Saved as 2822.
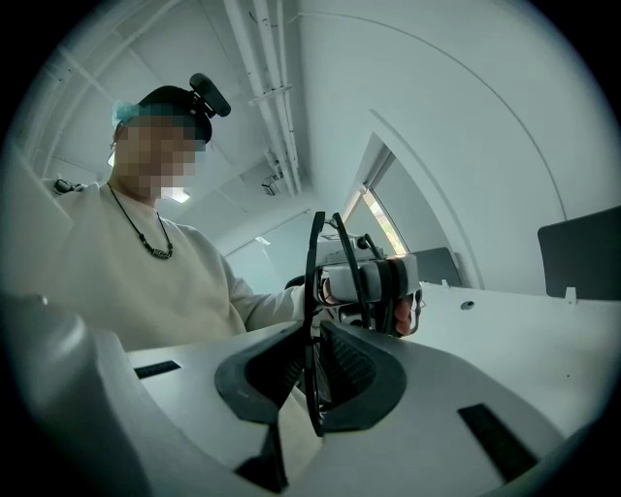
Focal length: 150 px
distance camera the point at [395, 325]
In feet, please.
0.4 feet
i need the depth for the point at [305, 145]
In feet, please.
6.7 feet
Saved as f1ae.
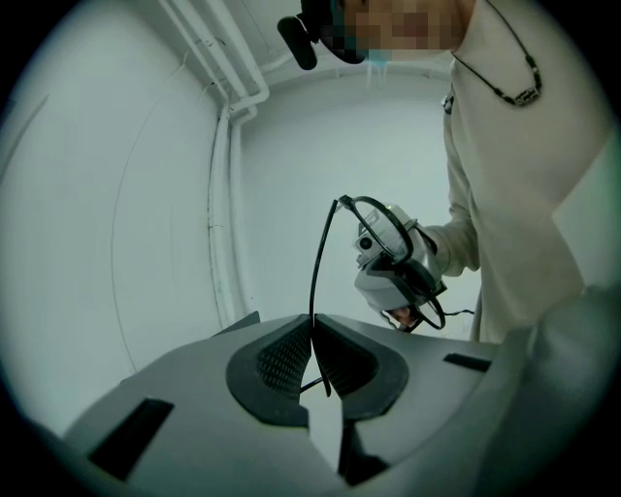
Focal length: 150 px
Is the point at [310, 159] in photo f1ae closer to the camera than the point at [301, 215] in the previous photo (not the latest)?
Yes
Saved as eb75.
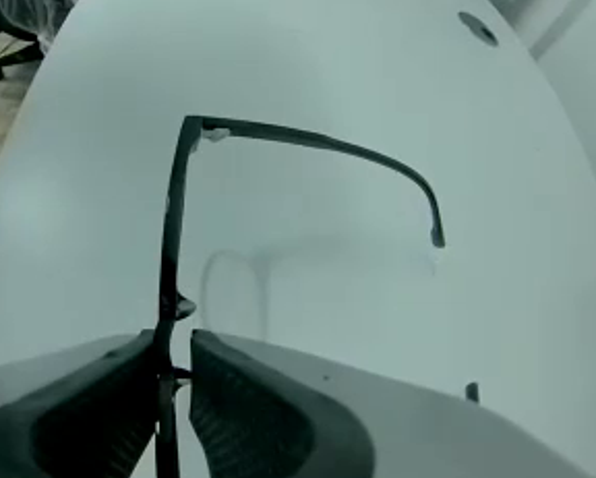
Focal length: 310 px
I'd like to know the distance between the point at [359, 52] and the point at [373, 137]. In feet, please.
0.3 feet
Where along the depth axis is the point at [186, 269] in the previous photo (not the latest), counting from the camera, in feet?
1.9 feet
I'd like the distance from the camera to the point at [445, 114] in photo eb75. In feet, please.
0.9 feet
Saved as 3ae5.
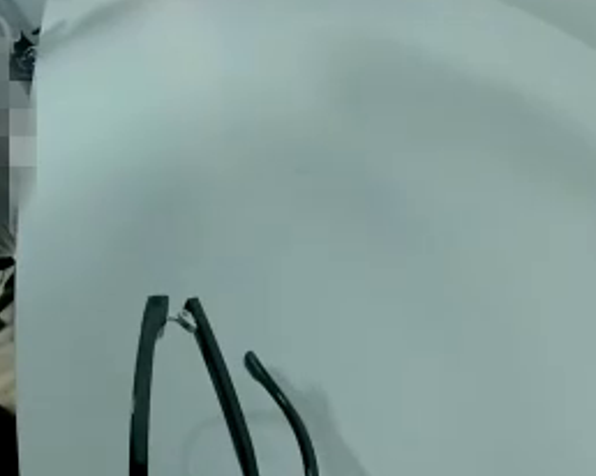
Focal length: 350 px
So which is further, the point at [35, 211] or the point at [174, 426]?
The point at [35, 211]
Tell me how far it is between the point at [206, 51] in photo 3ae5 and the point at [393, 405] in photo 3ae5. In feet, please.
1.2 feet
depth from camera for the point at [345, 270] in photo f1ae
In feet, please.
3.1 feet
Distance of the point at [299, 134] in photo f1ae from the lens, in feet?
3.7 feet
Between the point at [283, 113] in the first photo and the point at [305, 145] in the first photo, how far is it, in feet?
2.8 feet
